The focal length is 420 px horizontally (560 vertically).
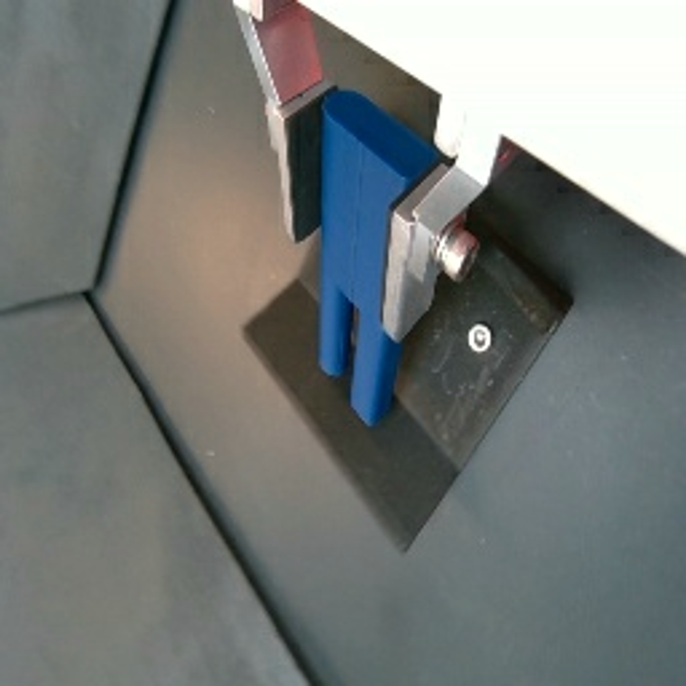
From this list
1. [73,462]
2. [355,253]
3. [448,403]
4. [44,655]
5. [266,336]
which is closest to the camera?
[355,253]

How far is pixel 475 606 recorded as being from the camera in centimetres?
21.0

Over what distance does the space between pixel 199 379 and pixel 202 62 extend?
163mm

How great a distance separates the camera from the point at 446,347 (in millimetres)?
200

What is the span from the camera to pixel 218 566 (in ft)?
0.930

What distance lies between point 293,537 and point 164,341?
0.494 ft

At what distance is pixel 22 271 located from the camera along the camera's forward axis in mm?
347

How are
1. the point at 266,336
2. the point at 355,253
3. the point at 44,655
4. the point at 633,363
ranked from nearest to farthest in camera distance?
the point at 355,253 < the point at 633,363 < the point at 266,336 < the point at 44,655

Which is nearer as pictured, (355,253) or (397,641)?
(355,253)

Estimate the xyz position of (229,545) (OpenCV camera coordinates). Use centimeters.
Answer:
(-7.4, 10.7, 29.2)

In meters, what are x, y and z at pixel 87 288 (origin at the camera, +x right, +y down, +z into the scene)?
(-0.213, -0.035, 0.357)

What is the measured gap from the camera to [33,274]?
1.142 feet

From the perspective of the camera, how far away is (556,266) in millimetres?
180

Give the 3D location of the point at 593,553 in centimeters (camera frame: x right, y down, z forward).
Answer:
(11.3, 6.9, 18.0)

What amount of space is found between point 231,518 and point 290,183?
217 millimetres

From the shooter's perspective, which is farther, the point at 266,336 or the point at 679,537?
the point at 266,336

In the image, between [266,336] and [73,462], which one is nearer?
[266,336]

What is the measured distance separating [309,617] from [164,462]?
0.446 ft

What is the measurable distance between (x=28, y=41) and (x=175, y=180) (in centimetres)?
11.6

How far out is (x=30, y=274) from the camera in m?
0.348

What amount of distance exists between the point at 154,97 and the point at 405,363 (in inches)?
9.48

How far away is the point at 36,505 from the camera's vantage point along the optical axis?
30.1 centimetres

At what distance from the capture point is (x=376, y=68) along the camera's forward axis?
21.5 centimetres
